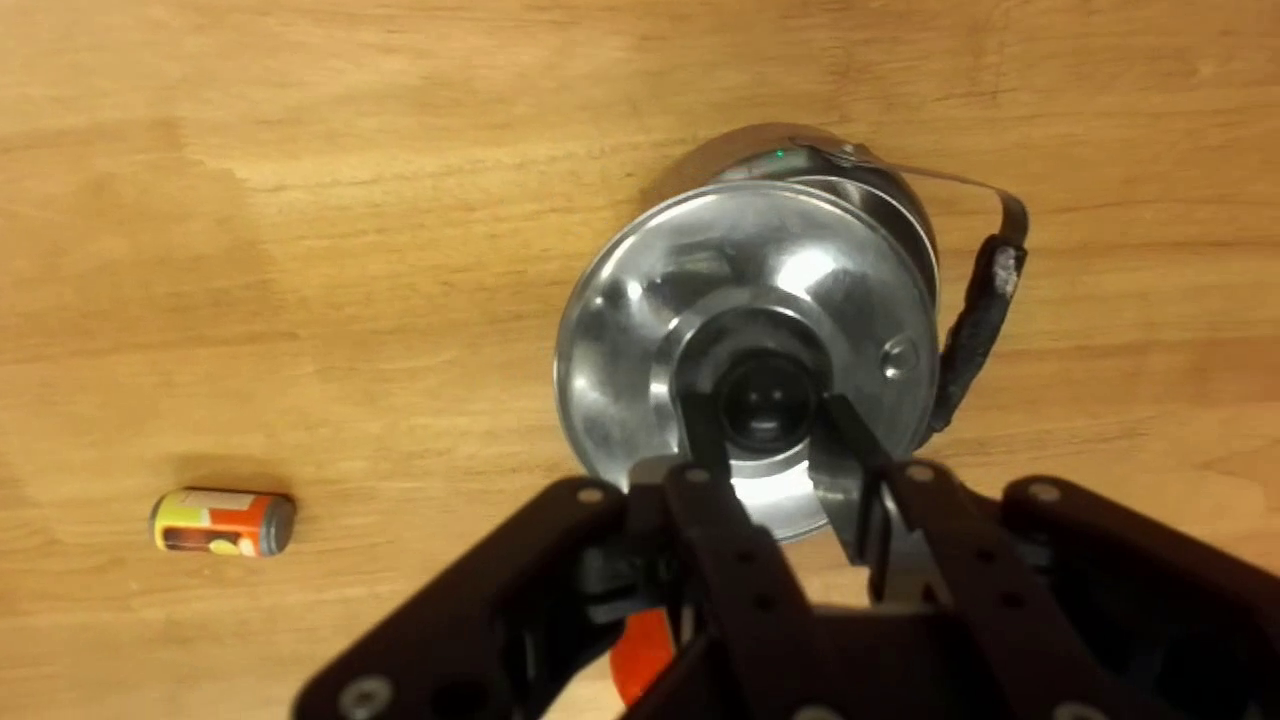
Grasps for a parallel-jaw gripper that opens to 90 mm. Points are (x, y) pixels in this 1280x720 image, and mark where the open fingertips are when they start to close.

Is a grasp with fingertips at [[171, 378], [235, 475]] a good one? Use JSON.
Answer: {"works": false, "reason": "misses"}

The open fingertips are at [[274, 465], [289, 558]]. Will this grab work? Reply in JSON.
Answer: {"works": true}

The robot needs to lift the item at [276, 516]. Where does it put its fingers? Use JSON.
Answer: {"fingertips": [[220, 562], [237, 451]]}

